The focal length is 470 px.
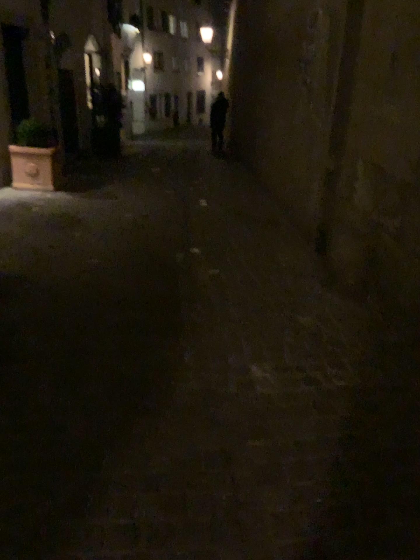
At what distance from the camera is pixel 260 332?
9.18ft

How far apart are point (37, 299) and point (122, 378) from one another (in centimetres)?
108

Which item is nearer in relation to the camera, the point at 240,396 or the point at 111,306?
the point at 240,396

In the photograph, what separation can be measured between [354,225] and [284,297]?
0.68 metres

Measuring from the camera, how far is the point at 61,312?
2896 millimetres

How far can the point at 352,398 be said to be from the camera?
7.24ft

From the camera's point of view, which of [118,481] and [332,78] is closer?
[118,481]

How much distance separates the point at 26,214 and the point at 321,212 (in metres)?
3.04

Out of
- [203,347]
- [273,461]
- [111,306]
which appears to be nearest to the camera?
[273,461]

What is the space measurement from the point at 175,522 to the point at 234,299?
1806 millimetres

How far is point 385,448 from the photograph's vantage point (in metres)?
1.89

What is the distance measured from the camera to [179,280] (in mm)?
3521

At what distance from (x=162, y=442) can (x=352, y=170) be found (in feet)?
8.20

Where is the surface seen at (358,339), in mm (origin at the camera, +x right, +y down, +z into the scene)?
(871, 379, 2721)

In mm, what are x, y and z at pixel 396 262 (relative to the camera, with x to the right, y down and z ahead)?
(1161, -71, 2906)

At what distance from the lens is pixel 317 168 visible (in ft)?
13.3

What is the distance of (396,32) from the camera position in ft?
9.34

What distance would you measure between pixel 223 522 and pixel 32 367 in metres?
1.25

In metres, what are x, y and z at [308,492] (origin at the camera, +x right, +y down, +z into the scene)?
(0.36, 0.79, 1.70)

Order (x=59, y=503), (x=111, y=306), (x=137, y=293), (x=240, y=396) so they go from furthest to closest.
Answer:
(x=137, y=293), (x=111, y=306), (x=240, y=396), (x=59, y=503)

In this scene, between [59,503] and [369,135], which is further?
[369,135]

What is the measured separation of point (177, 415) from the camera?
6.77 ft

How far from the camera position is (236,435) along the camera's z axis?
1966mm
